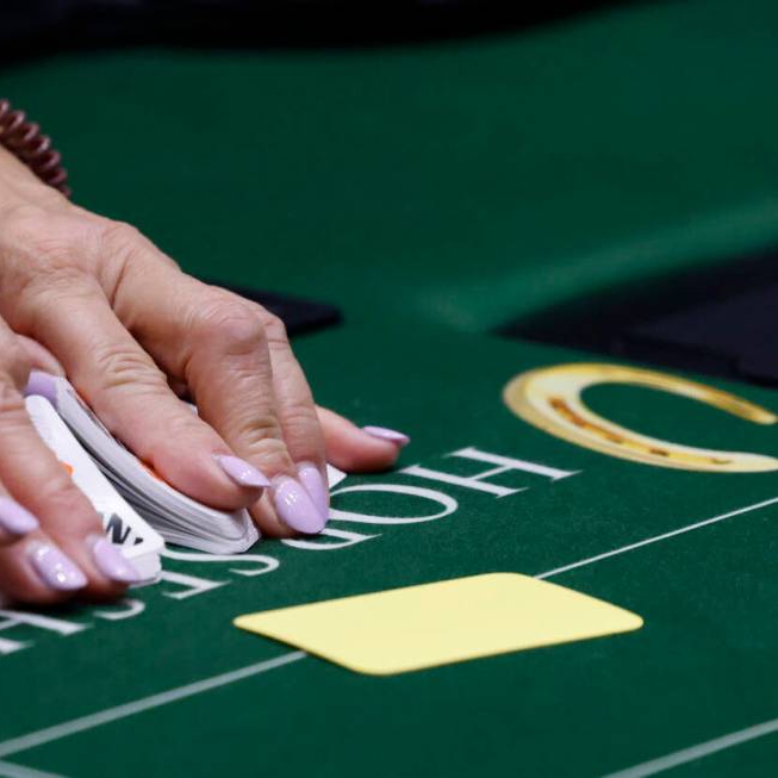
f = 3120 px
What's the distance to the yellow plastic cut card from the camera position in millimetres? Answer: Somewhere near 664 millimetres.
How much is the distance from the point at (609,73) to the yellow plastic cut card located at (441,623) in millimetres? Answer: roughly 511 millimetres
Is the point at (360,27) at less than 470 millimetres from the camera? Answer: No.
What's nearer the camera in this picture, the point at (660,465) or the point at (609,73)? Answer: It's the point at (660,465).
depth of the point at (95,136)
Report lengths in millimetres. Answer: About 1074 millimetres from the camera.
